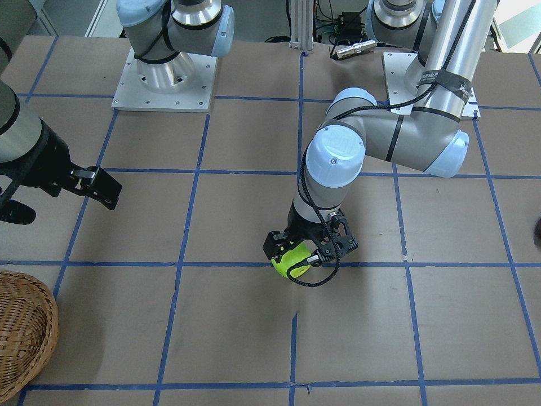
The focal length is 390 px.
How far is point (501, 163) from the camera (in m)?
1.018
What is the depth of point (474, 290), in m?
0.844
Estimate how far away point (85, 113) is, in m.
1.038
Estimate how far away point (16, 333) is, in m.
0.740
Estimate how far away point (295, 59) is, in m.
1.163
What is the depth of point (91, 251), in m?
0.843
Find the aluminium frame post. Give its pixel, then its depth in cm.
(301, 16), 109.9 cm
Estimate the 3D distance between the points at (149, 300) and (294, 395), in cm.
34.9
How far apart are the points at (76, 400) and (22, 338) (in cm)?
16.2
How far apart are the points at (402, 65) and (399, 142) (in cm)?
67.4
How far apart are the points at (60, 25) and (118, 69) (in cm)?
179.3
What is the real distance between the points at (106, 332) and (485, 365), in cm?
74.2
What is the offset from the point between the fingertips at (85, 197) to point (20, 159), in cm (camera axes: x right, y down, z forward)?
2.0, -3.9, -15.4
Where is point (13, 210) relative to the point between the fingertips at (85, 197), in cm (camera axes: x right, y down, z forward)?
2.6, 1.9, -17.1
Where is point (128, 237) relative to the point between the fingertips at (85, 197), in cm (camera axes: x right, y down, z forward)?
-6.8, 8.3, 26.2
